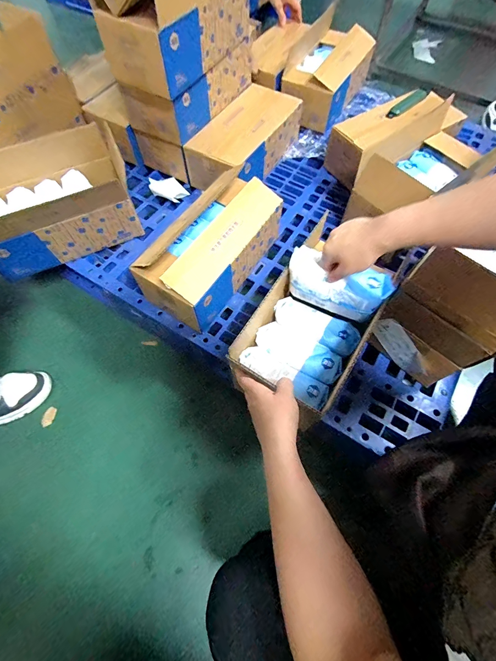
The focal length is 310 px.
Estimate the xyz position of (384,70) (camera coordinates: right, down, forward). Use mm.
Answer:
(570, -1083, 1301)

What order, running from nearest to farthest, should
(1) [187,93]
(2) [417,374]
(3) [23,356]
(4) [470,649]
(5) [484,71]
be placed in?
(4) [470,649] < (2) [417,374] < (1) [187,93] < (3) [23,356] < (5) [484,71]

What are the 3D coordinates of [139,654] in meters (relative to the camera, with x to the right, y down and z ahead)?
(-0.185, 0.551, 0.531)

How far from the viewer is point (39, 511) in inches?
27.46

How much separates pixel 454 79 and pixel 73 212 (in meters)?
1.80

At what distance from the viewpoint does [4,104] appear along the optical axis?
2.210 ft

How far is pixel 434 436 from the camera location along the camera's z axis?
1.779 feet

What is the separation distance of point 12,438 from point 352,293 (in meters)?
0.79

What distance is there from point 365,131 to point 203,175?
433 mm

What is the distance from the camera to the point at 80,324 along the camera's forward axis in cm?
83.9

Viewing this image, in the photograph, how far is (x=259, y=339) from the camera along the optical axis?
22.62 inches

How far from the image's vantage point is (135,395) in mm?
809

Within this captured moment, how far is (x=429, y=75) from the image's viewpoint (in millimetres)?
1436

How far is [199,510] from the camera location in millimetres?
656

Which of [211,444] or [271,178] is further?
[271,178]

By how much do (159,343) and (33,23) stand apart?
75.4cm

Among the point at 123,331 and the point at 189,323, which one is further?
the point at 123,331

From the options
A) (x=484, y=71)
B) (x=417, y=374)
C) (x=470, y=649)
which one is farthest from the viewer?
(x=484, y=71)

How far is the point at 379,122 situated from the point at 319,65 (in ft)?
1.07

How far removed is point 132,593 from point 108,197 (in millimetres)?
798

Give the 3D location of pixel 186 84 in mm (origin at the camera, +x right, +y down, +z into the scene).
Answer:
(-134, -532, 676)

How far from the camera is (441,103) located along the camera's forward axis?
2.537ft

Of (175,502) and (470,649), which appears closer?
(470,649)
